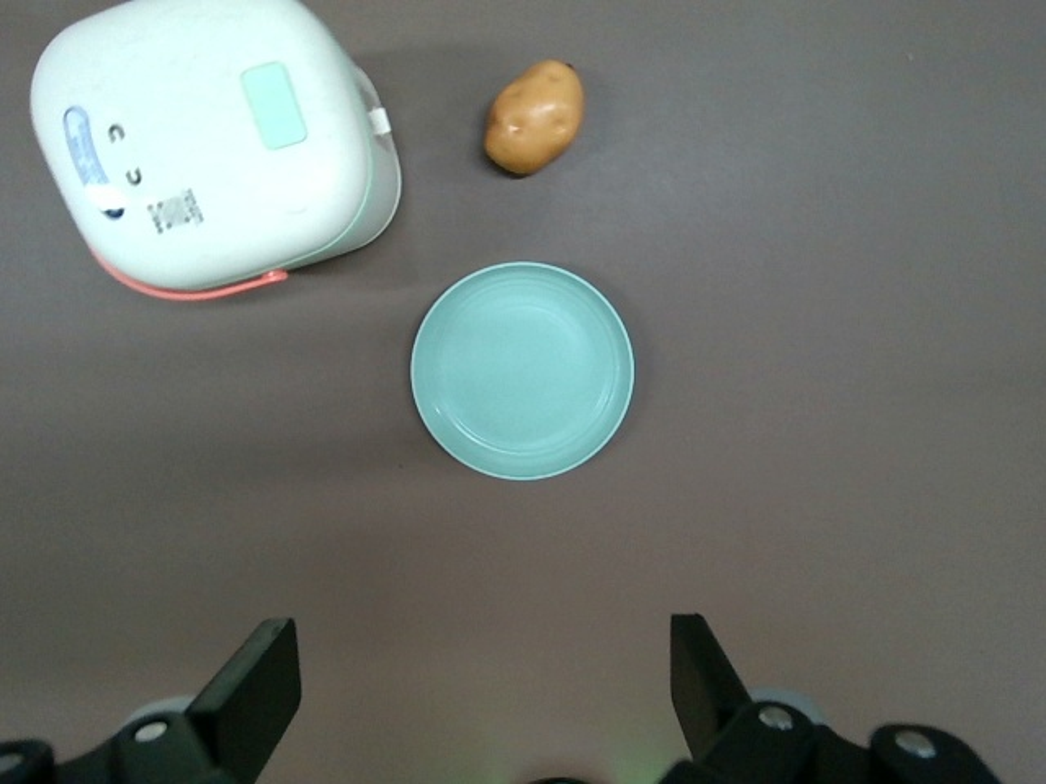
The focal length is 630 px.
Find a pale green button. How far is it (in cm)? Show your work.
Pixel: (267, 82)
Edges: (253, 112), (295, 99)
Size in the image = √((295 − 253)² + (112 − 99)²) = 44 px
Physical size ≈ 2.6 cm
Depth = focal length × physical size / size in the image = 630 × 2.6 / 44 = 37.2 cm
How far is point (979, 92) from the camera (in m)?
0.527
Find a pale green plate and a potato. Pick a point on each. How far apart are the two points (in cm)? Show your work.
Pale green plate: pixel (520, 363), depth ≈ 57.5 cm
Potato: pixel (535, 115), depth ≈ 48.2 cm
Offset across the image ≈ 18.7 cm
Depth offset = 57.5 − 48.2 = 9.3 cm
Straight-line distance = √(offset across the image² + depth offset²) = √(18.7² + 9.3²) = 20.9 cm
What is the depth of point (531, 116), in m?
0.482
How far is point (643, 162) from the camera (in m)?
0.542
